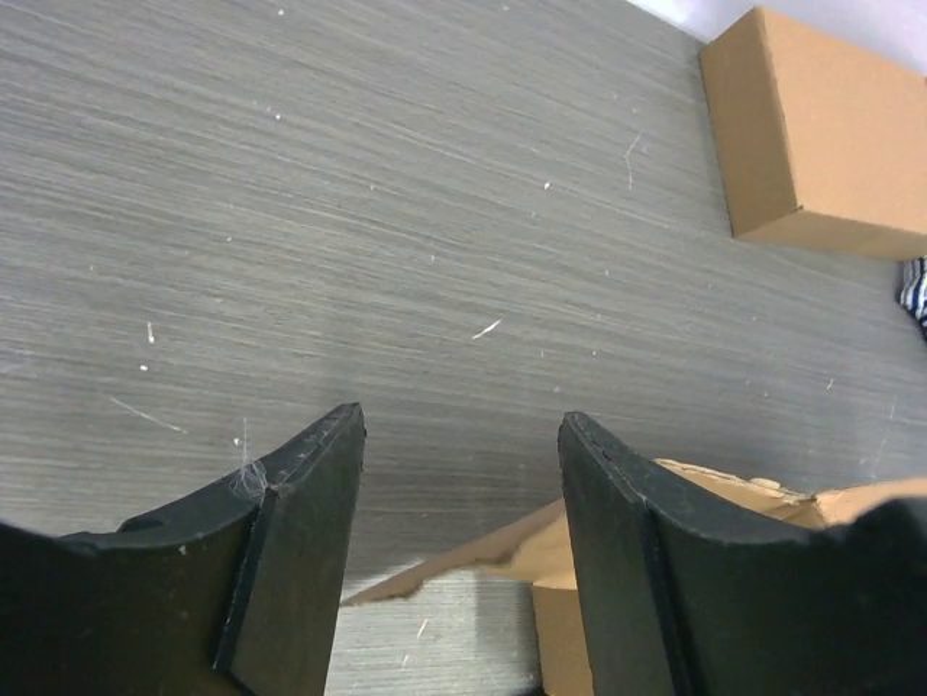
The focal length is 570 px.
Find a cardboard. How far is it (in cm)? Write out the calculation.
Location: (819, 122)
Endpoints: (814, 29), (814, 248)
Size in pixels = 248 - 29 = 219 px
Actual size ≈ 19.0 cm
Depth = focal length · actual size / size in pixels = 570 · 19.0 / 219 = 49.5 cm
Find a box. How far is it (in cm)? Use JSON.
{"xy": [561, 644], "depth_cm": 30.5}
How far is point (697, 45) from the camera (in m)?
0.521
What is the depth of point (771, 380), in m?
0.464
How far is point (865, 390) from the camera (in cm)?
51.7
